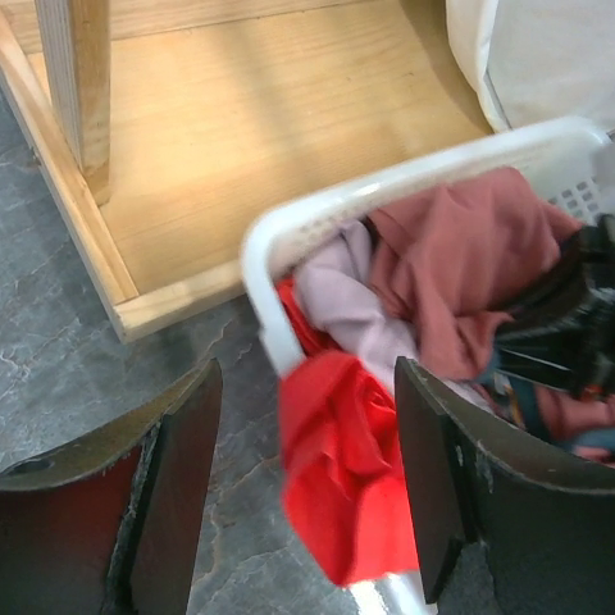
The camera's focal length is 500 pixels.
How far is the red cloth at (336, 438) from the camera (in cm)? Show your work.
Real size ≈ 12.4 cm
Edges: (321, 334), (357, 581)
Size in pixels = √((357 - 321)² + (581 - 334)²) = 250 px
Depth = focal length · real size / size in pixels = 500 · 12.4 / 250 = 24.8 cm
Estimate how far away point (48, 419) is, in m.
0.31
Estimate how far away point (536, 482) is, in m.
0.06
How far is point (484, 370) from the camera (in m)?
0.30
